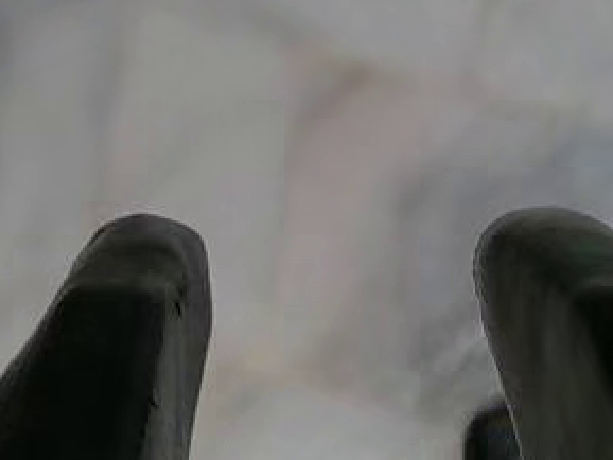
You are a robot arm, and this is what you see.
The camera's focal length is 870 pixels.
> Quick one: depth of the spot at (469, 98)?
about 63.7 cm
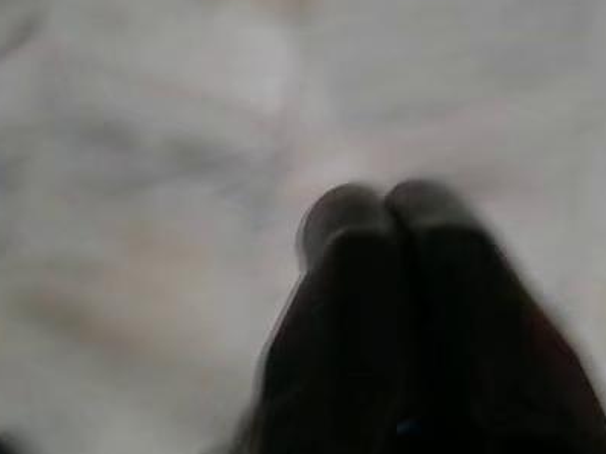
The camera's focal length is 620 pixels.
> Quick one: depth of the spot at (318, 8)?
about 78.0 cm
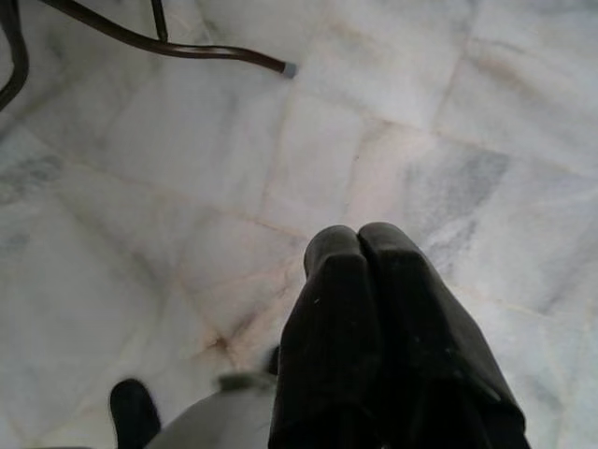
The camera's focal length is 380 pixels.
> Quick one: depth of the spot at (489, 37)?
about 69.4 cm
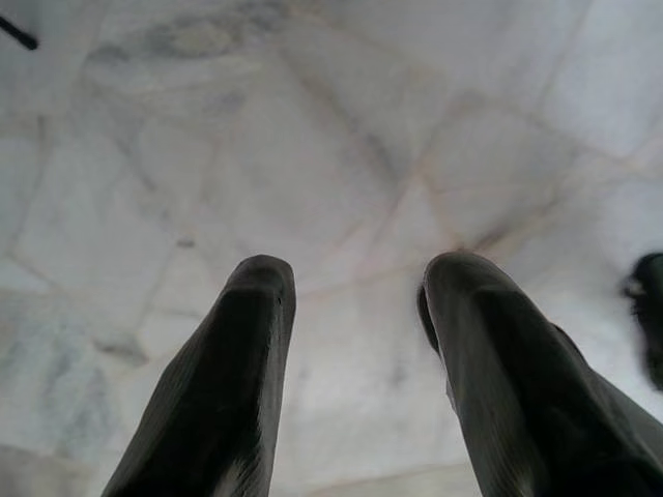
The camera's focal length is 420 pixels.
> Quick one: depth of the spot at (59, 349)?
about 83.2 cm
